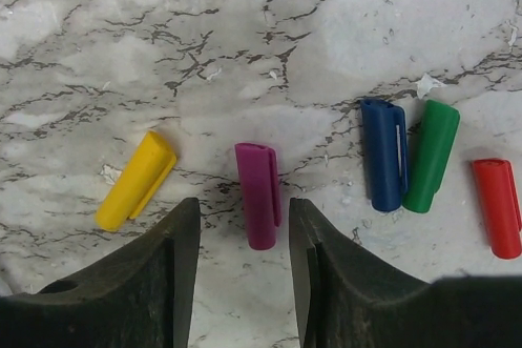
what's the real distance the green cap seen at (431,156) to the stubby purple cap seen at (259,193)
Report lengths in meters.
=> 0.064
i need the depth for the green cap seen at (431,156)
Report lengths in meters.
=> 0.149
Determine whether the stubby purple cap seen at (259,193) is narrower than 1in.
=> yes
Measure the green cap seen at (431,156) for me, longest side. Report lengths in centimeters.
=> 4.0
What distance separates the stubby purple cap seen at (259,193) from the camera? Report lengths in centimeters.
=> 15.4
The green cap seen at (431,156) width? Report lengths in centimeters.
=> 1.2
